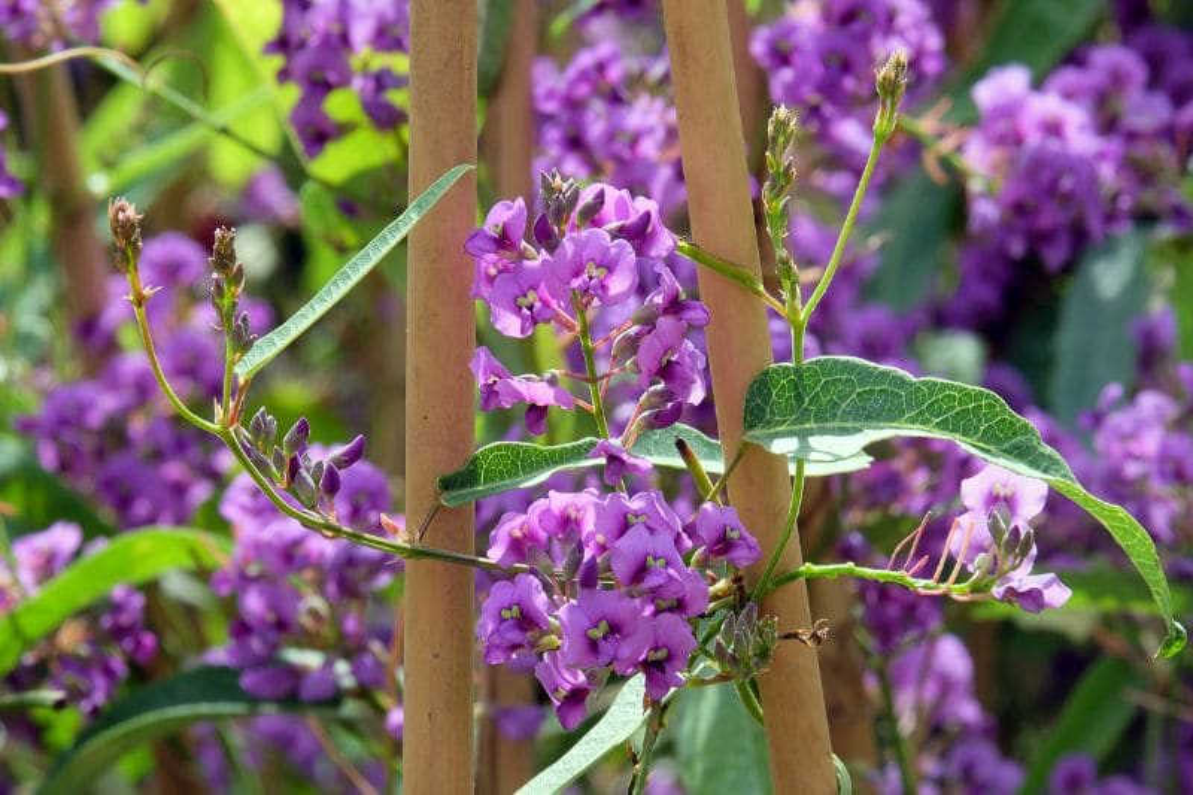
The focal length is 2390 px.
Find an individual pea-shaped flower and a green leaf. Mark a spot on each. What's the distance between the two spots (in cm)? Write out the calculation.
Individual pea-shaped flower: at (513, 618), depth ≈ 30.2 cm
Green leaf: at (926, 410), depth ≈ 30.2 cm
Difference in the image plane ≈ 5.8 cm
Depth difference = 30.2 - 30.2 = 0.0 cm
Total distance = √(difference in the image plane² + depth difference²) = √(5.8² + 0.0²) = 5.8 cm
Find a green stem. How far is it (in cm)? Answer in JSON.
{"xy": [843, 233], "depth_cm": 30.0}
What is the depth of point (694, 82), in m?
0.314
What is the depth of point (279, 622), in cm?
41.9
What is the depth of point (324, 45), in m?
0.429
